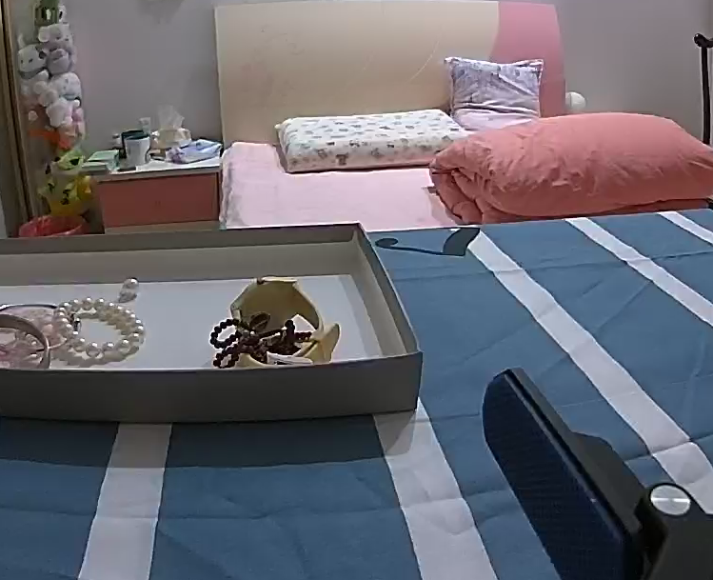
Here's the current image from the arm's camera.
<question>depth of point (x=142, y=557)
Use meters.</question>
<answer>0.21</answer>
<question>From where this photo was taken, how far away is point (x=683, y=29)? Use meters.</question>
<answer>2.47</answer>
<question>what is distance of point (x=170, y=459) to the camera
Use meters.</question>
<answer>0.26</answer>
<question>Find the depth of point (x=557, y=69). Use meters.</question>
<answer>2.32</answer>
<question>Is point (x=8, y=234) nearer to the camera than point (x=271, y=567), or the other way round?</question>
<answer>point (x=271, y=567)</answer>
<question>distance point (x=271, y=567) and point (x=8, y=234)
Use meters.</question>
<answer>2.28</answer>
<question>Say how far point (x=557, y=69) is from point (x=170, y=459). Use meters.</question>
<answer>2.49</answer>
